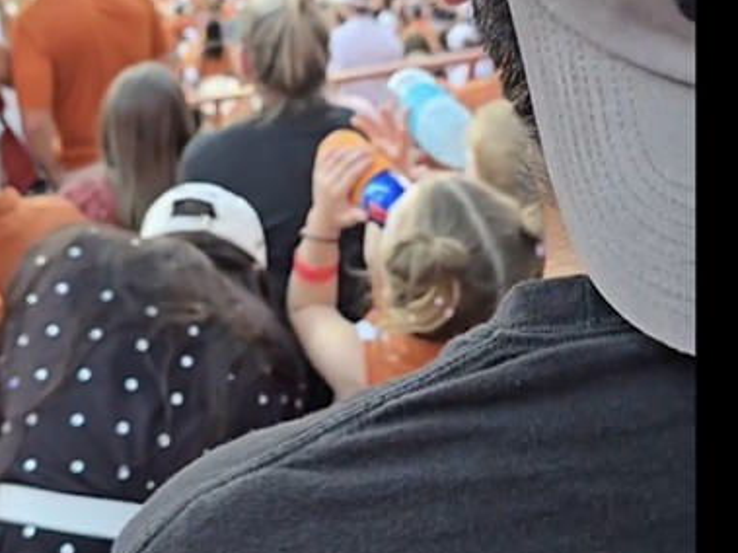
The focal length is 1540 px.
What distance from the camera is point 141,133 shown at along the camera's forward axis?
2362 mm

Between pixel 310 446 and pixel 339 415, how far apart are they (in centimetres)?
2

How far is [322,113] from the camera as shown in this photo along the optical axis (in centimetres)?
242

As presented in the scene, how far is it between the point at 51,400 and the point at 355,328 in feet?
1.91

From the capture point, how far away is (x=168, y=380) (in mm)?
1447

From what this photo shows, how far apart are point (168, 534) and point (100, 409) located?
69 centimetres

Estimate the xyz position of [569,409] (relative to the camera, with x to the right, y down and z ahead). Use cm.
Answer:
(9, 6, 73)

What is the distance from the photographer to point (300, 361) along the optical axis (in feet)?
5.54

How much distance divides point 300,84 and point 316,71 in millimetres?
36

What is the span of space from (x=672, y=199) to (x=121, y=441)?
0.82 meters

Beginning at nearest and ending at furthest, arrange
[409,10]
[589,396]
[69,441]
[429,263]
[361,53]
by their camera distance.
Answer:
[589,396]
[69,441]
[429,263]
[361,53]
[409,10]

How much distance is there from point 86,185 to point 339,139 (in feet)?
1.80

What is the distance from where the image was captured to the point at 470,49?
3095 millimetres

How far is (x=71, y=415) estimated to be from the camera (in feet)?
4.66

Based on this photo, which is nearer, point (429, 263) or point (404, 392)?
point (404, 392)

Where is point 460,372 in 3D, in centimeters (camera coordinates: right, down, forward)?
(4, 5, 75)

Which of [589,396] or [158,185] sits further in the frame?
[158,185]

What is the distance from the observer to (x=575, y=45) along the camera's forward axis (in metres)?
0.72

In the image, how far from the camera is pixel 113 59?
9.92 ft

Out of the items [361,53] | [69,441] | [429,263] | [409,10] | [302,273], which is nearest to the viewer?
[69,441]

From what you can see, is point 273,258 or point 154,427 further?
point 273,258

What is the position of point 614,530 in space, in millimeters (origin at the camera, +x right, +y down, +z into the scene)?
(115, 119, 726)

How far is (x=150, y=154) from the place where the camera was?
2.36 metres
